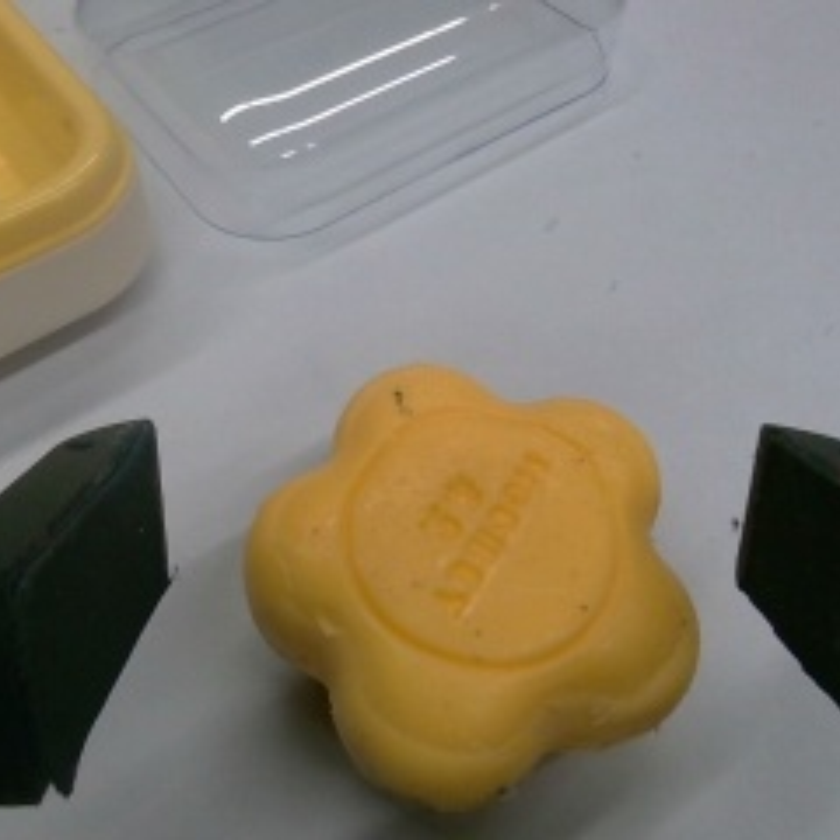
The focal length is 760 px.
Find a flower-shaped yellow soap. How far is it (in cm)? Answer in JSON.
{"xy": [467, 593], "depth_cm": 9.8}
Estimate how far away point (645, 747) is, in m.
0.12
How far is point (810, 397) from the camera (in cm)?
15.7
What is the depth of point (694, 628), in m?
0.10
